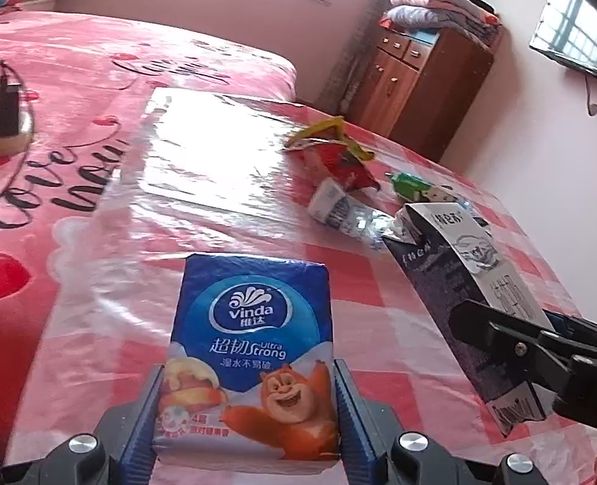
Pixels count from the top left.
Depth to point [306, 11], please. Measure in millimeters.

The camera is 2276 mm from point [306, 11].

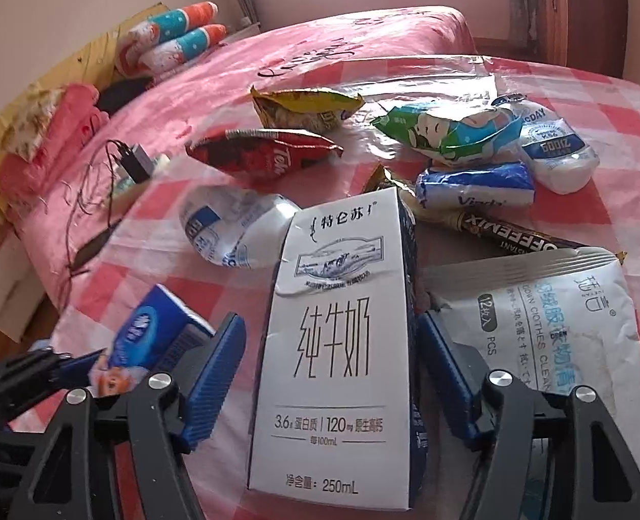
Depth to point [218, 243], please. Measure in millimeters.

The camera is 182 mm from point [218, 243].

